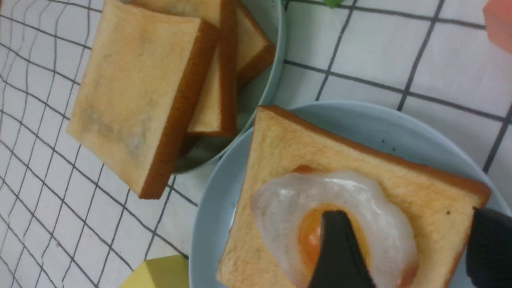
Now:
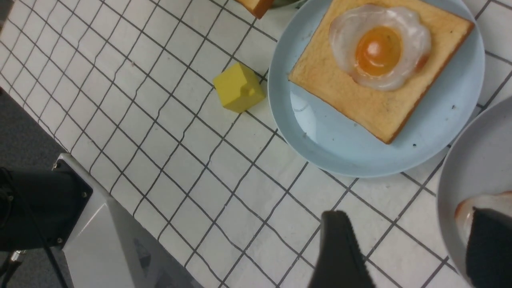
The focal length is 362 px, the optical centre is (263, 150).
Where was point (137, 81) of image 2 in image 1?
[62, 268]
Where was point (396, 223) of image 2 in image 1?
out of view
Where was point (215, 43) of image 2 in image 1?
[134, 214]
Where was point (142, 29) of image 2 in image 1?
[62, 198]
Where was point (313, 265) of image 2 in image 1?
out of view
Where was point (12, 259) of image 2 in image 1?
out of view
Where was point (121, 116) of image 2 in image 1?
out of view
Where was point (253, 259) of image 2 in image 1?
out of view
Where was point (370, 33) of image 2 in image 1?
[311, 217]
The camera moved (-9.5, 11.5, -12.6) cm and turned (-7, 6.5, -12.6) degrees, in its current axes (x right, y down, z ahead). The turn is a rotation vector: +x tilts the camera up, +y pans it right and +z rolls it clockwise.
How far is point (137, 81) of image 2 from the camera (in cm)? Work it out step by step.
Match in image 1: (62, 268)
Lens distortion: small
Corrected for the turn = (62, 268) rotated by (7, -6.5, 12.6) degrees = (-7, 175)
Disparity in x = -7 − 137 = -144 px
Pixels from centre = -7 − 263 = -270 px
Depth = (focal length × move right − pixels from centre × move ahead) ÷ disparity = (362 × (-9.5) − (-270) × (-12.6)) ÷ (-144) = (-3439 − 3402) ÷ (-144) = -6841 ÷ (-144) = 47.5 cm
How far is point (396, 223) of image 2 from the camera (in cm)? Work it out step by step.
Match in image 1: out of view, so can't triangulate
Depth by eye ≈ 31.6 cm
